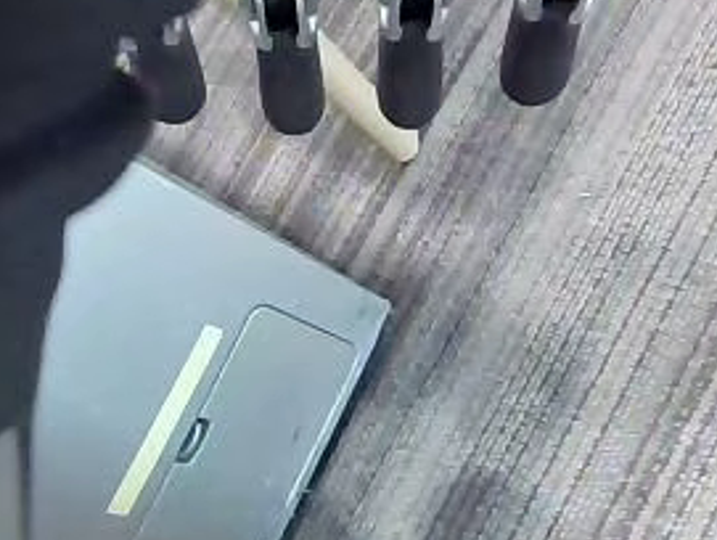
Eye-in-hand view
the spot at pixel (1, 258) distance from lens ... 61 millimeters
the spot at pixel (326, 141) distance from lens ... 546 millimeters
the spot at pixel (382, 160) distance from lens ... 517 millimeters
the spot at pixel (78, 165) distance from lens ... 62 millimeters
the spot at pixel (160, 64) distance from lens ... 146 millimeters
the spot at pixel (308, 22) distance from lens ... 157 millimeters
